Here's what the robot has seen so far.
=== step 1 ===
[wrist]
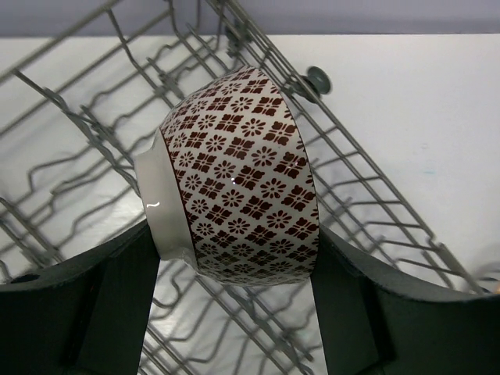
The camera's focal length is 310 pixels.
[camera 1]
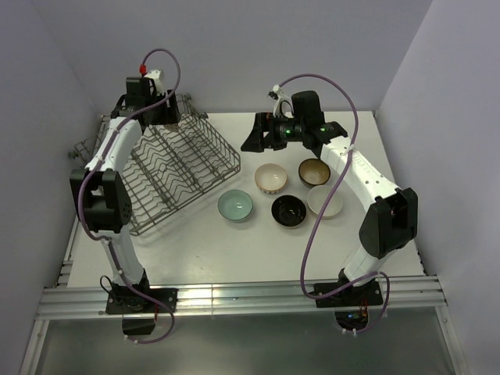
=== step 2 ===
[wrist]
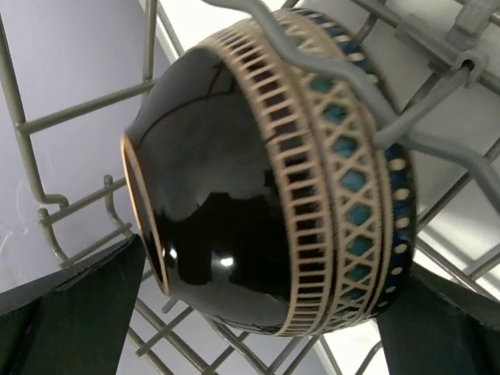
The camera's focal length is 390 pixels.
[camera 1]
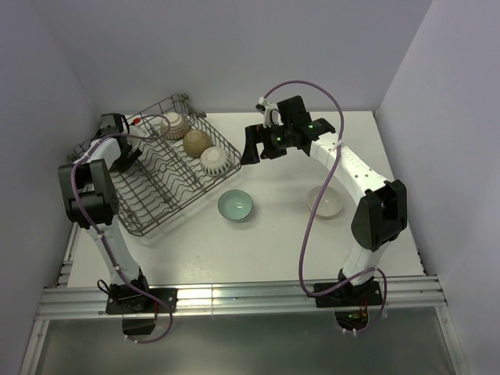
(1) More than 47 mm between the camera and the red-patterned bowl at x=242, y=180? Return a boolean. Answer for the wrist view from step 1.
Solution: true
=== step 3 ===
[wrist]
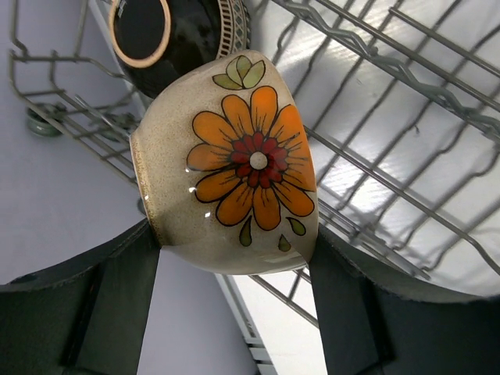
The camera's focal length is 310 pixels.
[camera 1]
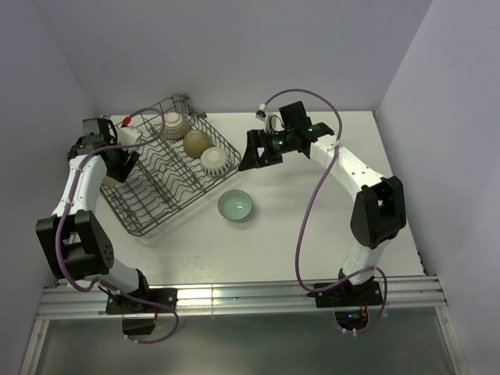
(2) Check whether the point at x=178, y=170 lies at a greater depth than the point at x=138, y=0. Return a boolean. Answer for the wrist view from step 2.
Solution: false
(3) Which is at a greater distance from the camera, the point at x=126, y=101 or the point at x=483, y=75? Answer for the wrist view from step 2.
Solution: point at x=126, y=101
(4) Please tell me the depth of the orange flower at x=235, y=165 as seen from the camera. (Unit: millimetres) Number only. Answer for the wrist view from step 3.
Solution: 112
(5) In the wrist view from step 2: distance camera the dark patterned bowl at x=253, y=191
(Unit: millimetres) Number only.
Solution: 89
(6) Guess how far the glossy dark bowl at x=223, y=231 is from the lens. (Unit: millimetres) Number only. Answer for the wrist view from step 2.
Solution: 93
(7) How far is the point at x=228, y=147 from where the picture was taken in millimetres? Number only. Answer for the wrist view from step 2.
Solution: 91
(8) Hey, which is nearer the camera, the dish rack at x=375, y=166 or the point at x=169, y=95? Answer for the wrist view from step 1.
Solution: dish rack at x=375, y=166
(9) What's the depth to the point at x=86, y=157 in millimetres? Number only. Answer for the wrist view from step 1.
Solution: 314
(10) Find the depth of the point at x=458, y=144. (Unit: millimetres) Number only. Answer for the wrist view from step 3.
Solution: 220
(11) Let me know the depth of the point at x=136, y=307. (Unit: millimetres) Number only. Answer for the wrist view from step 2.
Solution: 199
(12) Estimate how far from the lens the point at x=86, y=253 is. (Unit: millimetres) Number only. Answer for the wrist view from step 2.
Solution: 213
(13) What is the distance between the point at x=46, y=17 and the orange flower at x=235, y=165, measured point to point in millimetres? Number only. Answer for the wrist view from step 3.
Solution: 293
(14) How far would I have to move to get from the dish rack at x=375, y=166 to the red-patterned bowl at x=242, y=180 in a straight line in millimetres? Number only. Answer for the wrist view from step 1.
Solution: 196
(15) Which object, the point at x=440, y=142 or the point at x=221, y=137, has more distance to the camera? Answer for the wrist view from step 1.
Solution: point at x=440, y=142
